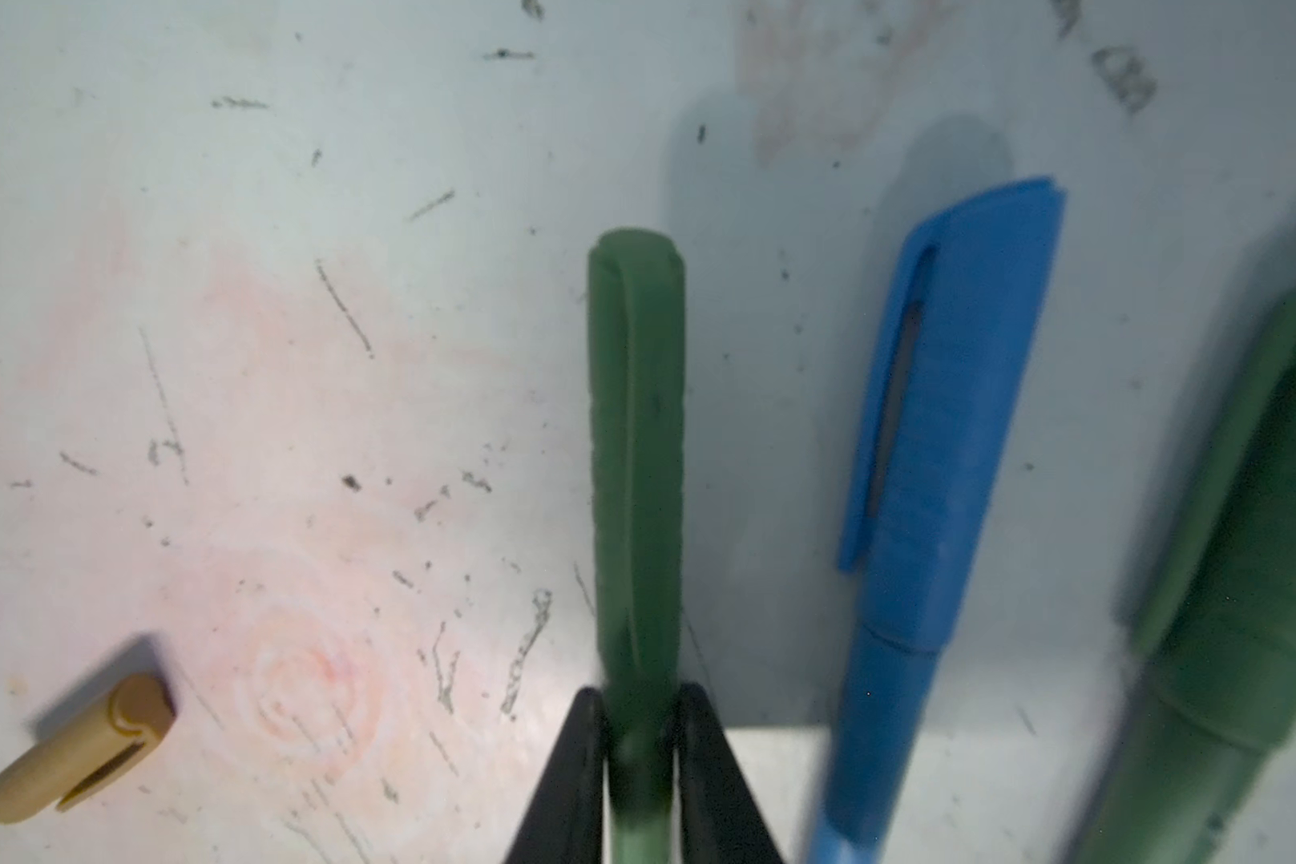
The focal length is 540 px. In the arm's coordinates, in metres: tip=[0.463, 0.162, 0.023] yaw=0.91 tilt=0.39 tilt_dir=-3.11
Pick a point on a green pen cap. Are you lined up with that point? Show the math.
Green pen cap: pixel (1273, 541)
Going straight down, the gripper lands at: (627, 716)
Gap right in the image ≈ 0.082 m
Gap up in the image ≈ 0.040 m
Image right, in the arm's axes = (cos(yaw), sin(yaw)) = (cos(0.91), sin(0.91)) = (0.614, 0.790)
Image up, in the arm's axes = (-sin(yaw), cos(yaw)) = (-0.790, 0.614)
Move = gap right · image right + gap up · image up = 0.082 · (0.614, 0.790) + 0.040 · (-0.790, 0.614) = (0.019, 0.089) m
Target = tip + move = (0.463, 0.162) + (0.019, 0.089) = (0.482, 0.251) m
Distance to move = √(0.019² + 0.089²) = 0.091 m
Lined up (within 0.02 m)? 0.091 ≥ 0.02, so no
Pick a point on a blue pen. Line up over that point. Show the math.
Blue pen: pixel (969, 284)
Going straight down, the gripper lands at: (627, 716)
Gap right in the image ≈ 0.044 m
Gap up in the image ≈ 0.069 m
Image right, in the arm's axes = (cos(yaw), sin(yaw)) = (cos(0.91), sin(0.91)) = (0.614, 0.790)
Image up, in the arm's axes = (-sin(yaw), cos(yaw)) = (-0.790, 0.614)
Move = gap right · image right + gap up · image up = 0.044 · (0.614, 0.790) + 0.069 · (-0.790, 0.614) = (-0.027, 0.077) m
Target = tip + move = (0.463, 0.162) + (-0.027, 0.077) = (0.436, 0.239) m
Distance to move = √((-0.027)² + 0.077²) = 0.082 m
Already lined up (within 0.02 m)? 0.082 ≥ 0.02, so no
